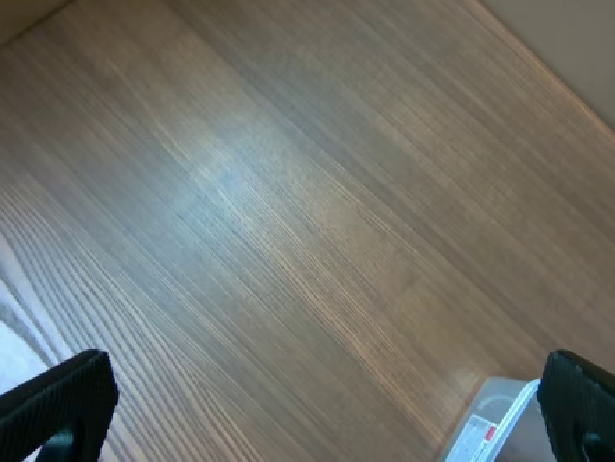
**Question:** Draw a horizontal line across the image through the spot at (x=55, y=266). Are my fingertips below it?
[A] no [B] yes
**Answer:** B

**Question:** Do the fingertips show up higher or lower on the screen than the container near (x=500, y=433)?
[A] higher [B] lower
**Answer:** A

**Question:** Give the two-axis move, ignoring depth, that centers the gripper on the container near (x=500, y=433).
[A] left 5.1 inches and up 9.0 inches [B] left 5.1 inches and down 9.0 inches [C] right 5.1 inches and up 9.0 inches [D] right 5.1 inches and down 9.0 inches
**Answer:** D

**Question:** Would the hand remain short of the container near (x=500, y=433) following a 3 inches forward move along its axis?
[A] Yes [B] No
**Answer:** A

